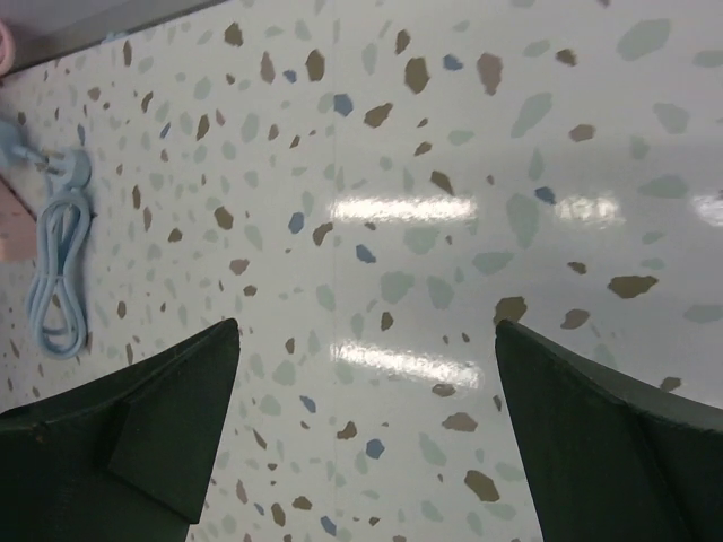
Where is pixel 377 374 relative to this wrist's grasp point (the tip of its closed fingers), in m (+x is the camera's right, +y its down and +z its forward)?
(0.006, 0.043, 0.130)

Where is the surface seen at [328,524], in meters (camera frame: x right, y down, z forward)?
(-0.031, 0.178, 0.319)

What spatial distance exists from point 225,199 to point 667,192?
0.902 ft

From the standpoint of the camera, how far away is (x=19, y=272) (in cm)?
52.9

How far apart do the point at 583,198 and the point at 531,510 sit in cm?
16.8

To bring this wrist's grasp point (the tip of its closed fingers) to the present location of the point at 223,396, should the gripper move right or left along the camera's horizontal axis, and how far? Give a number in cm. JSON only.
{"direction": "left", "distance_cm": 4.3}

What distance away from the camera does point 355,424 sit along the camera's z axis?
29.4 cm

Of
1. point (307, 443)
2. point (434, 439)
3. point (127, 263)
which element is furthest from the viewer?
point (127, 263)

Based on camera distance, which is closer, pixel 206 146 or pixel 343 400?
pixel 343 400

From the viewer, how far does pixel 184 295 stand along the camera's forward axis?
369mm

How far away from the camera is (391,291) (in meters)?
0.267

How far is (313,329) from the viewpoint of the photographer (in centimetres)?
30.2

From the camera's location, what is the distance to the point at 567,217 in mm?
211

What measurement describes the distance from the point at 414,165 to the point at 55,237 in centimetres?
37.2

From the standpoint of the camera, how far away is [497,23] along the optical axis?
0.708 ft

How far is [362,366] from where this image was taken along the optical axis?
285 millimetres

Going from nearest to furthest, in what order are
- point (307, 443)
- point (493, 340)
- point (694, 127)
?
point (694, 127)
point (493, 340)
point (307, 443)

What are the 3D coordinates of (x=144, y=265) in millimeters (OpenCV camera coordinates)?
(-202, -11, 394)

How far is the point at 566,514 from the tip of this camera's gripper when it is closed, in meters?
0.077

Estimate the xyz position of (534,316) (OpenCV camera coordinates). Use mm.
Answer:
(84, 20, 225)

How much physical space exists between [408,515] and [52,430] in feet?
0.871

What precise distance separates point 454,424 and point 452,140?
15.9cm

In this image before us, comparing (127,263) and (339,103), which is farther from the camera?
(127,263)

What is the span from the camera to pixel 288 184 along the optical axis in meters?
0.297

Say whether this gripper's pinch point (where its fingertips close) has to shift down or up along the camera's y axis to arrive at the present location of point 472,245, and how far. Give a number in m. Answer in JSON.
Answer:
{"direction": "up", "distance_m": 0.035}

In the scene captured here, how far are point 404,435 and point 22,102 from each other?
0.528 meters
